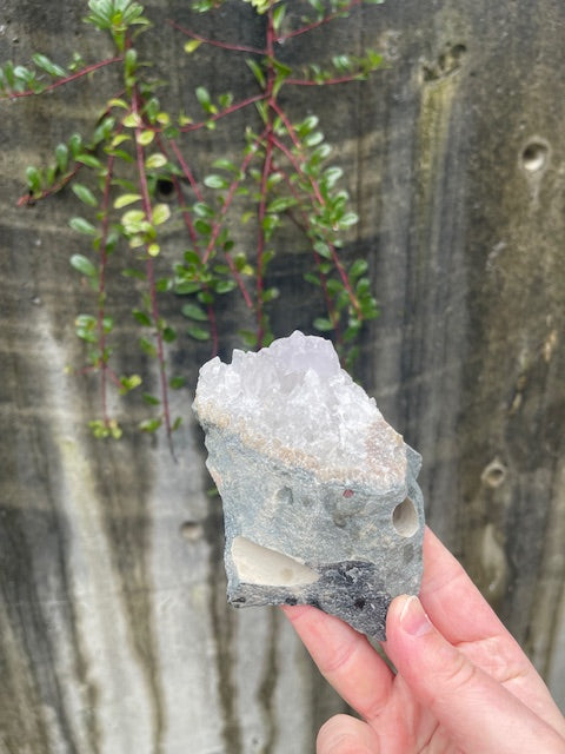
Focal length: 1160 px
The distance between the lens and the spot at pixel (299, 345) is 75.1 centimetres.
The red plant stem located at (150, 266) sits 86.8 centimetres from the camera.
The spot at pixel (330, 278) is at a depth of 91.2 centimetres.
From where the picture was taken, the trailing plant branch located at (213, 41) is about 83.8 centimetres away.
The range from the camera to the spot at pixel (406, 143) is 88.4 centimetres.
